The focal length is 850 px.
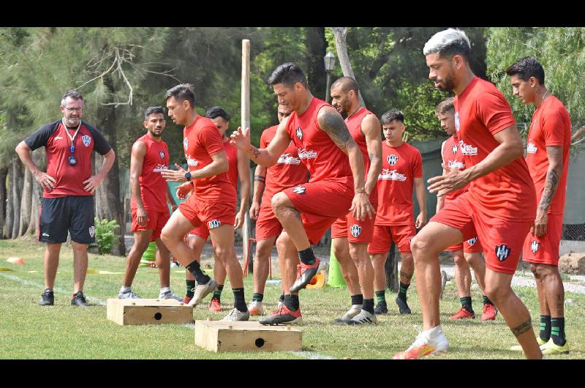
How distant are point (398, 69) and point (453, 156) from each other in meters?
20.6

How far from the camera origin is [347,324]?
8.74 metres

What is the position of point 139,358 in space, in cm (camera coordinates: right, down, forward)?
(-111, 119, 616)

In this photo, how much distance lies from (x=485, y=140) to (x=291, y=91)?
2.34m

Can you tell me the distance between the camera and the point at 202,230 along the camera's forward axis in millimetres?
10344

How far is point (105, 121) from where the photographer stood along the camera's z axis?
2222cm

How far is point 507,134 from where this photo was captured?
5707 mm

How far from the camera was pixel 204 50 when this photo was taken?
23.2m

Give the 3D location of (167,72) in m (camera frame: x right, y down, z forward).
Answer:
(-3.21, -3.12, 21.75)

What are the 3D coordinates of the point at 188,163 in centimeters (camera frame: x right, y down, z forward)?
(-113, -33, 924)

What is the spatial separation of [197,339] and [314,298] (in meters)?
4.93

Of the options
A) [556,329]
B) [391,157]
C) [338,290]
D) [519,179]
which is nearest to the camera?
[519,179]

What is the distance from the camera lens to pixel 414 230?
34.4 feet

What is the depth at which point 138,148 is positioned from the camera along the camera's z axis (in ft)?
35.3

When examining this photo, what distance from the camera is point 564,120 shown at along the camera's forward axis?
7016mm

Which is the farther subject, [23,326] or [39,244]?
[39,244]

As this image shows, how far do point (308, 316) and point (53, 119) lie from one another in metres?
12.8

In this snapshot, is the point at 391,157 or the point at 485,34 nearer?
the point at 391,157

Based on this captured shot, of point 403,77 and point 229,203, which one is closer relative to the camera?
point 229,203

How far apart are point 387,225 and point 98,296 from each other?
4016mm

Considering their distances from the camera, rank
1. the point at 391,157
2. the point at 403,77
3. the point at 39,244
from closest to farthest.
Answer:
the point at 391,157, the point at 39,244, the point at 403,77

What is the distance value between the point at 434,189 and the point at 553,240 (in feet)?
6.15

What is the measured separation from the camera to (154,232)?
11016 millimetres
